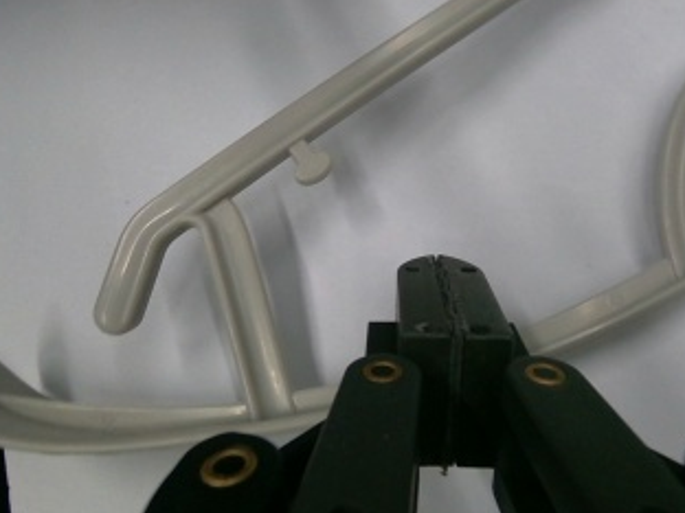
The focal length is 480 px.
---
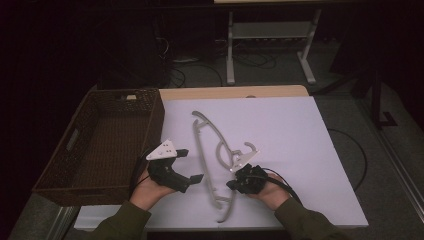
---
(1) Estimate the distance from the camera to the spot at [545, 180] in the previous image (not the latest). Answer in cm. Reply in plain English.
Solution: Measured from the camera, the spot at [545, 180] in the previous image (not the latest) is 13.6 cm away.
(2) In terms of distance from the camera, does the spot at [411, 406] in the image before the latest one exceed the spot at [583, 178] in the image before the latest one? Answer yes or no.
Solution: No.
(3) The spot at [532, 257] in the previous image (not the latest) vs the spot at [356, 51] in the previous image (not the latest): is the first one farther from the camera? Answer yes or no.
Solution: No.
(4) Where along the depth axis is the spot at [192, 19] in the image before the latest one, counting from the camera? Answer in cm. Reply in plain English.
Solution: Relative to the camera, the spot at [192, 19] in the image before the latest one sits at a depth of 17.2 cm.
